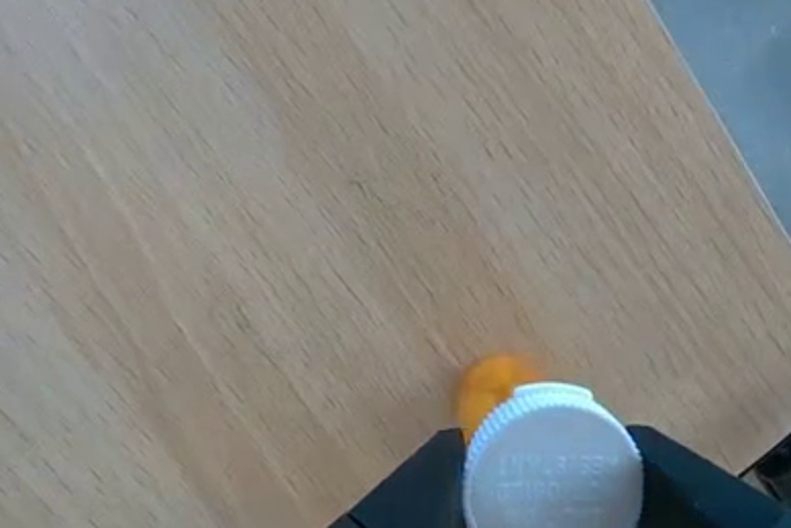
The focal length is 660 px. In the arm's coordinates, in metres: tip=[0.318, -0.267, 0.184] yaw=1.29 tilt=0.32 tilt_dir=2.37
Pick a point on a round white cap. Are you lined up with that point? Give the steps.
Round white cap: pixel (551, 465)
Spot straight below the gripper: (555, 453)
Error right in the image ≈ -0.005 m
Error up in the image ≈ 0.003 m
Image right, in the arm's axes = (cos(yaw), sin(yaw)) = (cos(1.29), sin(1.29)) = (0.277, 0.961)
Image up, in the arm's axes = (-sin(yaw), cos(yaw)) = (-0.961, 0.277)
Move = error right · image right + error up · image up = -0.005 · (0.277, 0.961) + 0.003 · (-0.961, 0.277) = (-0.004, -0.004) m
New position = tip + move = (0.318, -0.267) + (-0.004, -0.004) = (0.314, -0.271) m
Length of the move = √((-0.004)² + (-0.004)²) = 0.006 m
Lined up (within 0.02 m)? 0.006 < 0.02, so yes
